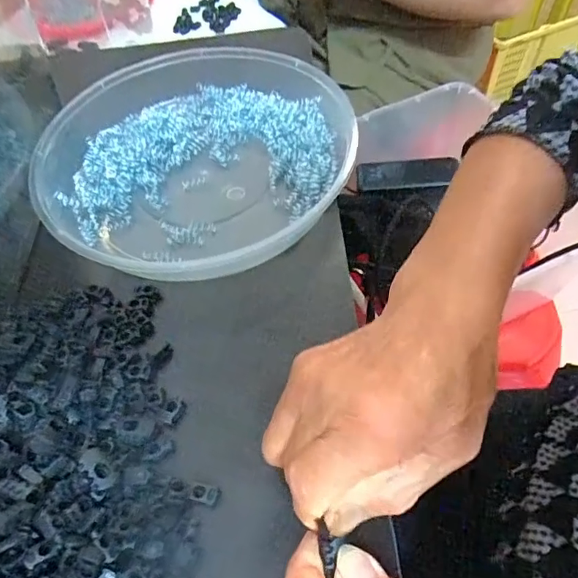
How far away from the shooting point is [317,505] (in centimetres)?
18.7

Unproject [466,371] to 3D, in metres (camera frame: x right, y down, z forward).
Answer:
(0.069, 0.032, 0.191)

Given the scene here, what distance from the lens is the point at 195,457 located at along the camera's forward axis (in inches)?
10.27

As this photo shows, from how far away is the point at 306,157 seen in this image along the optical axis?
367mm

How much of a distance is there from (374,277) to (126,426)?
28.2cm

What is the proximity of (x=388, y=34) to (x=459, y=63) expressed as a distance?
0.130 meters

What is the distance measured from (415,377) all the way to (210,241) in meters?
0.204

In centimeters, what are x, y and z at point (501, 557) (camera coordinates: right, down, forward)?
(13.3, 16.8, 30.6)

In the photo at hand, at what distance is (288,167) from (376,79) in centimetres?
48.4

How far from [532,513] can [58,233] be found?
1.108 ft

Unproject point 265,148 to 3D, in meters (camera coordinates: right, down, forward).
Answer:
(-0.018, -0.113, 0.392)

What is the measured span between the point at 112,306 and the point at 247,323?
0.291 ft

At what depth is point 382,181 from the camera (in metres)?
0.634

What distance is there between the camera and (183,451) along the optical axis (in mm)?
263

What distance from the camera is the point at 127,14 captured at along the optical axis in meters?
0.734

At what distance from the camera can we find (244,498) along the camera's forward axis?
0.248 meters

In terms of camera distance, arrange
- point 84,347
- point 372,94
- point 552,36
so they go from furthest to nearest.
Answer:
point 552,36 > point 372,94 > point 84,347

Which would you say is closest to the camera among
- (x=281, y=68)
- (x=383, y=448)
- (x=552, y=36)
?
(x=383, y=448)

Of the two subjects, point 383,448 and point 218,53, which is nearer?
point 383,448

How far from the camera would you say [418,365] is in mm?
190

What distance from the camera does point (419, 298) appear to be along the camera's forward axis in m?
0.223

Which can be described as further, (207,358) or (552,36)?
(552,36)
